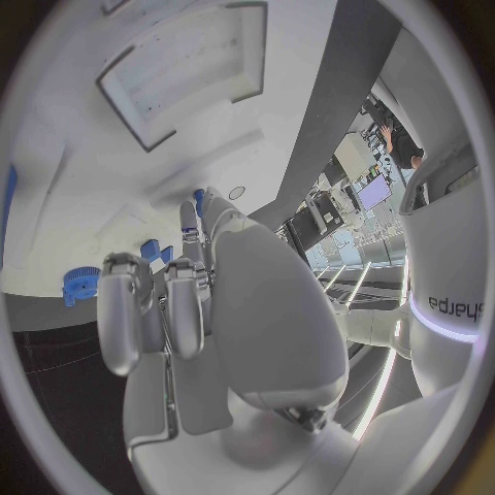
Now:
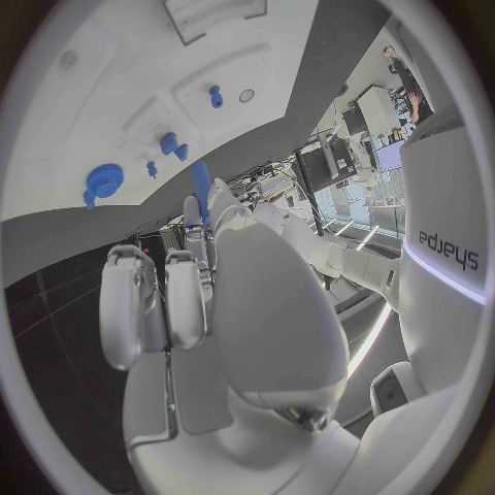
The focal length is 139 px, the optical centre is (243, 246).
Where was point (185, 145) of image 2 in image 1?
[169, 247]
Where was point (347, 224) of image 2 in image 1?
[339, 269]
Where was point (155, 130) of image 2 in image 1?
[133, 239]
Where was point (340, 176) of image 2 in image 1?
[329, 230]
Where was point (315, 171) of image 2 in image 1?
[303, 230]
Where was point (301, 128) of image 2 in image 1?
[291, 203]
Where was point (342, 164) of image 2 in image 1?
[329, 218]
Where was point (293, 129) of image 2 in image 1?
[283, 206]
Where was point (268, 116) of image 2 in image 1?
[259, 203]
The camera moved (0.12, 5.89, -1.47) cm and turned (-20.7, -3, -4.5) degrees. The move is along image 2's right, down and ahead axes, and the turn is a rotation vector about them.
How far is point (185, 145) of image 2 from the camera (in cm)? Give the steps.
Match in image 1: (169, 247)
Lens distortion: too large to triangulate
Depth: about 19.2 cm
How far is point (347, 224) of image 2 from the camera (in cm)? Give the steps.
Match in image 1: (339, 269)
Lens distortion: too large to triangulate
Depth: about 369.7 cm
